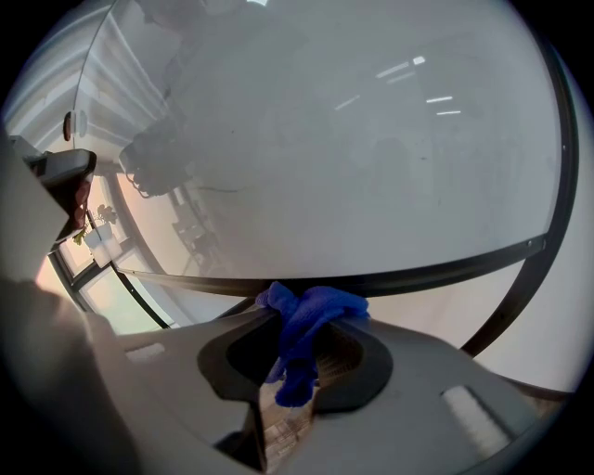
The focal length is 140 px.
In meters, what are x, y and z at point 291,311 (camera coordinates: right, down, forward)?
(-0.003, 0.050, 0.090)

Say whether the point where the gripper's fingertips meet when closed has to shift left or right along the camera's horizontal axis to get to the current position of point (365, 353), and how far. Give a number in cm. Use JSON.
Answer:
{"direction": "right", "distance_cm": 3.6}

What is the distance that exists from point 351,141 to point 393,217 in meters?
0.05

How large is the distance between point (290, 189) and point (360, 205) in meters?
0.04

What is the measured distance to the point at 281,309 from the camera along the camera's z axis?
0.298ft

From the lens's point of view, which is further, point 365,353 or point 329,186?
point 329,186

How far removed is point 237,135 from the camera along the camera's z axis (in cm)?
7.3

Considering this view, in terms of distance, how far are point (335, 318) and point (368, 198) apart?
7.7cm

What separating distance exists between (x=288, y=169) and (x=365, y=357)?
102 millimetres

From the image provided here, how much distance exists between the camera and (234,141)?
0.07 m

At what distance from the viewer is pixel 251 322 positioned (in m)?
0.07

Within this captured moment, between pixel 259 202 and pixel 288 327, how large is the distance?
8.8 centimetres

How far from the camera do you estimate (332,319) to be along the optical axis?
3.20 inches

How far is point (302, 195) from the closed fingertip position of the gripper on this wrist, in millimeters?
83

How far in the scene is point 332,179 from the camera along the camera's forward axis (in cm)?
7.4

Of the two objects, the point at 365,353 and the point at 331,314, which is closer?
the point at 365,353

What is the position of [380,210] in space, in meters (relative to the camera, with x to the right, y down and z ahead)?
(0.049, -0.017, 0.075)

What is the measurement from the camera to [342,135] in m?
0.06

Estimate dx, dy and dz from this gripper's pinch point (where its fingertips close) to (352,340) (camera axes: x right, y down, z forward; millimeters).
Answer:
(35, -1, -47)

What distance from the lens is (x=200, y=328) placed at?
57mm

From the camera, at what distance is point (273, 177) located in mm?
81

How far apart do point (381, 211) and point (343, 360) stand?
0.09 metres

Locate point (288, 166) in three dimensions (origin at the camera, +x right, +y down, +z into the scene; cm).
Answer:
(-0.5, -4.2, 7.6)

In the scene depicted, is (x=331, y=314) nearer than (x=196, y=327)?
No
